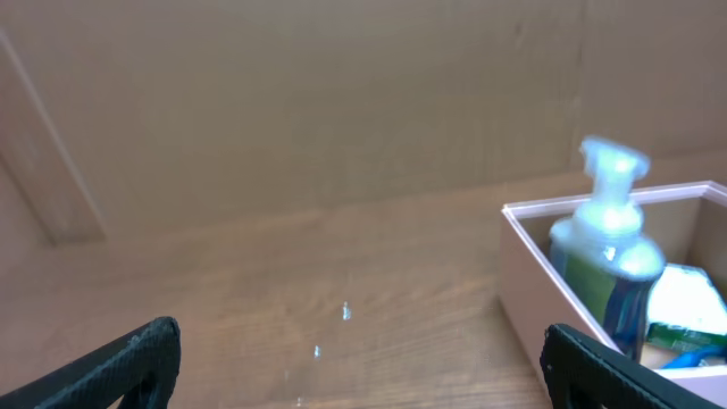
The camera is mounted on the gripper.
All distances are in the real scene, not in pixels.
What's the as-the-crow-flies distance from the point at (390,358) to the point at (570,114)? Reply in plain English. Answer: The estimated distance from the point at (570,114) to the point at (390,358) is 50.0cm.
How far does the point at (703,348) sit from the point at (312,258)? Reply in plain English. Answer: The distance separating the point at (312,258) and the point at (703,348) is roughly 39.6cm.
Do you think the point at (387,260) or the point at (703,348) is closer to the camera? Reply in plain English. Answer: Comparing the point at (387,260) with the point at (703,348), the nearer to the camera is the point at (703,348).
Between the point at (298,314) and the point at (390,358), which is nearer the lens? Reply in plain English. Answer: Measured from the camera, the closer of the point at (390,358) and the point at (298,314) is the point at (390,358).
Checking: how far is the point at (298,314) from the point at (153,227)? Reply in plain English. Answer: A string stretched from the point at (298,314) to the point at (153,227) would measure 38.4cm.
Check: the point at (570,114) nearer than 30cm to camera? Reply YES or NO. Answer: NO
